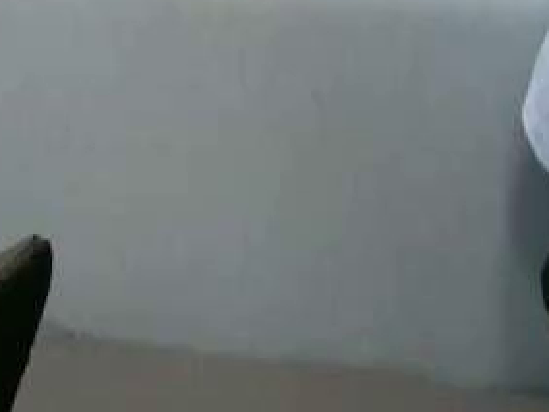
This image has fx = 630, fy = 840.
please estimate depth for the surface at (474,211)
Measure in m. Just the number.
0.719
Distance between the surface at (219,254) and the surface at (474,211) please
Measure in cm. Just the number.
29.7
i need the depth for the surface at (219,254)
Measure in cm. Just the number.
75.7
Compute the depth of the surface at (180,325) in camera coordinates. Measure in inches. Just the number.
30.8
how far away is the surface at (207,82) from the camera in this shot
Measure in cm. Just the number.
70.9
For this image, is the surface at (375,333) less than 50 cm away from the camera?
No
